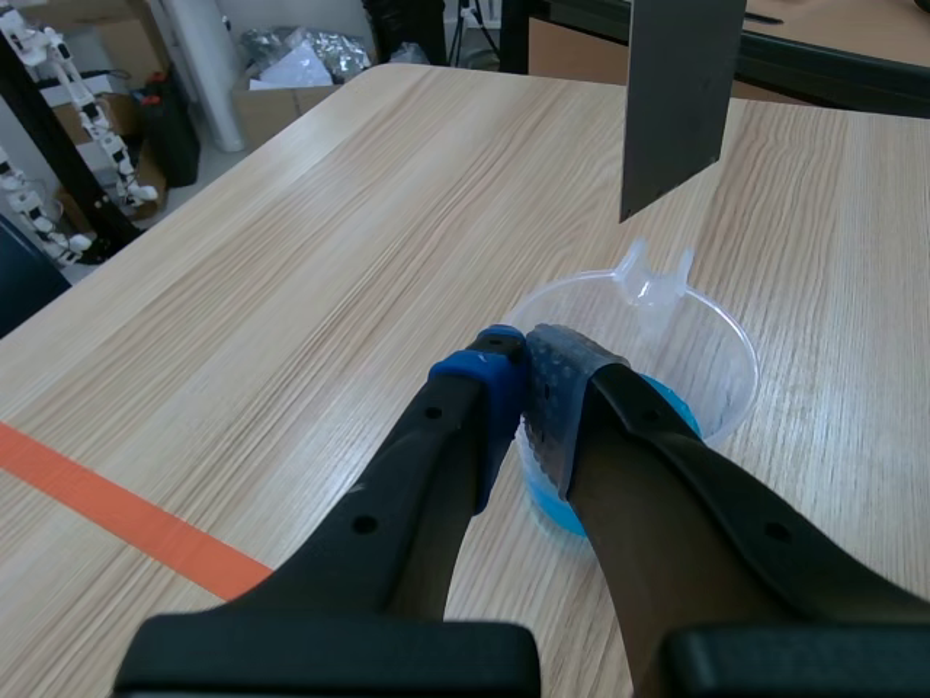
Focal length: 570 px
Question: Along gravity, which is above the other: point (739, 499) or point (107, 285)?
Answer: point (739, 499)

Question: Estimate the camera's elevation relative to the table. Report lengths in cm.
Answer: 24 cm

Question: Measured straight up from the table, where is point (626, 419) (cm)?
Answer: 17 cm

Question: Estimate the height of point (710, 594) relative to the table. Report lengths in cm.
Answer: 17 cm

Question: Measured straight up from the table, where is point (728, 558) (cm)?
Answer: 17 cm

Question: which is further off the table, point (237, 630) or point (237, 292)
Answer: point (237, 630)

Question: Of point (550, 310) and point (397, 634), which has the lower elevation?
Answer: point (550, 310)

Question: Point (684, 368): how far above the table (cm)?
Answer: 5 cm

